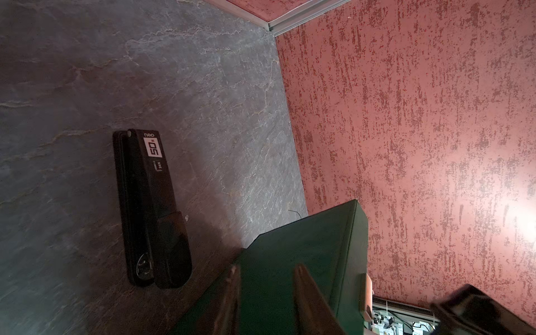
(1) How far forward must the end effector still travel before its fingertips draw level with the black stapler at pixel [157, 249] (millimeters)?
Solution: For the fingertips to be even with the black stapler, the arm must advance 58 millimetres.
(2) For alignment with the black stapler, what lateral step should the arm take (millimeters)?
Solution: To be in line with the black stapler, the fingertips should slide 98 millimetres left.
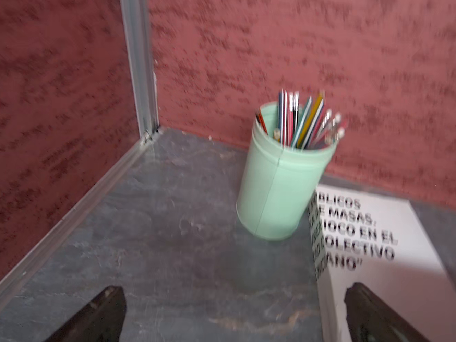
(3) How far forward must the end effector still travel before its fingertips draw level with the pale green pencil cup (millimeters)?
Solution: For the fingertips to be even with the pale green pencil cup, the arm must advance 170 millimetres.
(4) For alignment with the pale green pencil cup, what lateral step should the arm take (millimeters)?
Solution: To be in line with the pale green pencil cup, the fingertips should slide 56 millimetres right.
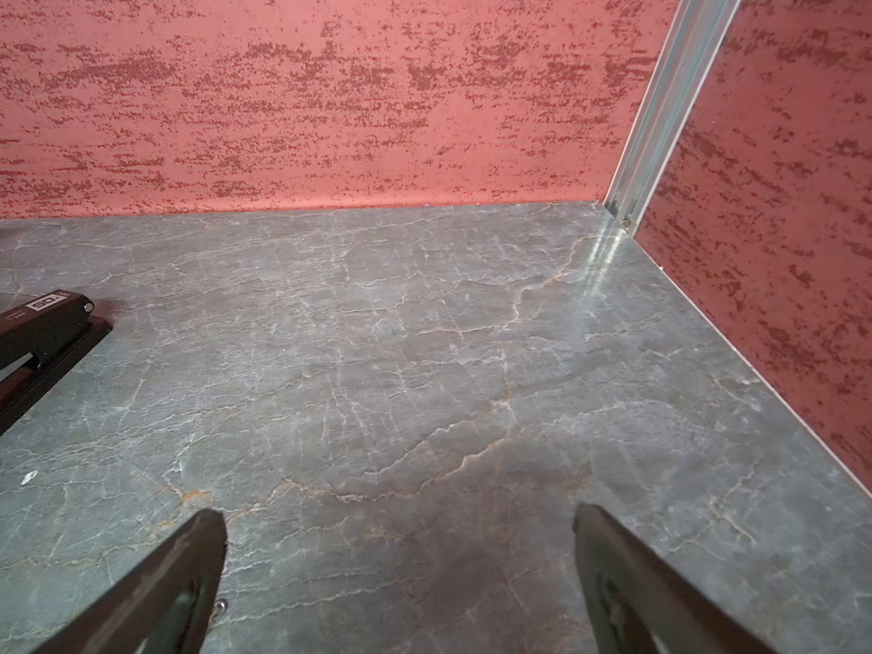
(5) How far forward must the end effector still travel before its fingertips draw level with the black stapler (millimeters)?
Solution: For the fingertips to be even with the black stapler, the arm must advance 151 millimetres.
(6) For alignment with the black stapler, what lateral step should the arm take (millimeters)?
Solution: To be in line with the black stapler, the fingertips should slide 229 millimetres left.
